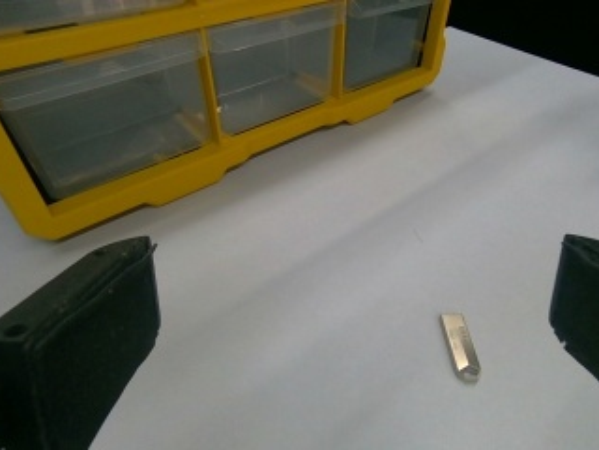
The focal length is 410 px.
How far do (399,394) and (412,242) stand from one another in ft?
0.34

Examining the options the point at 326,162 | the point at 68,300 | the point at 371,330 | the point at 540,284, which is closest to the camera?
the point at 68,300

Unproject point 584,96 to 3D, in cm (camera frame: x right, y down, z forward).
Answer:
(30.9, -13.9, 42.8)

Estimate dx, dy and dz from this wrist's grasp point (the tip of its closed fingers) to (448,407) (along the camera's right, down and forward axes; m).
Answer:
(0.057, 0.078, 0.075)

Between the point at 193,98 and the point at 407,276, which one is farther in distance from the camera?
the point at 193,98

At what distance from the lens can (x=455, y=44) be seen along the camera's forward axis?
1.768 feet

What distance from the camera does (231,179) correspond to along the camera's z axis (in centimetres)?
31.7

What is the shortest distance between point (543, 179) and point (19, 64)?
35.5 centimetres

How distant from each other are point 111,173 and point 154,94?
0.194 ft

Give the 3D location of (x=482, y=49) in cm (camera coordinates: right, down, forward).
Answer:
(24.0, -23.0, 52.5)

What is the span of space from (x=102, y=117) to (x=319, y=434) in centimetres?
21.3

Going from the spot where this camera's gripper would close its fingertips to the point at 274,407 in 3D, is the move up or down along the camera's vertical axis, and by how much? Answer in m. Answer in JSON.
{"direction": "down", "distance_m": 0.077}

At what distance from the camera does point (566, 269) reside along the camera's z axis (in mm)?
79

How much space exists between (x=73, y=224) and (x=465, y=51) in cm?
49.7

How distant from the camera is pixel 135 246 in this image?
84 mm

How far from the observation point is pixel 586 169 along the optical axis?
32.9cm

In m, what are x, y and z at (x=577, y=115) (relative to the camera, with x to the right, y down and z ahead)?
(0.278, -0.110, 0.396)

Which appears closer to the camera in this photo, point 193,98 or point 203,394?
point 203,394

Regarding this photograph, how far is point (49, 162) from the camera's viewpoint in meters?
0.24

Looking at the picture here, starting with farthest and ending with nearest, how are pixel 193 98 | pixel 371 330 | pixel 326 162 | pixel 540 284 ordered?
1. pixel 326 162
2. pixel 193 98
3. pixel 540 284
4. pixel 371 330

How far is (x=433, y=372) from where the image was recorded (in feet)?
0.66

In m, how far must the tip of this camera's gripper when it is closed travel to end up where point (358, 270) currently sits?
0.14

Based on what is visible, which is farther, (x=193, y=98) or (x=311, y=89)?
(x=311, y=89)

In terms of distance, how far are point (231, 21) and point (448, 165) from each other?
0.651ft

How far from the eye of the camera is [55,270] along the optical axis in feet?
0.82

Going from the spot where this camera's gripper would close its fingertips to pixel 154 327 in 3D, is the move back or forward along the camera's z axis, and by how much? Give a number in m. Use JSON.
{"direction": "back", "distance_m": 0.025}

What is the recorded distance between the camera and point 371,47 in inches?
14.16
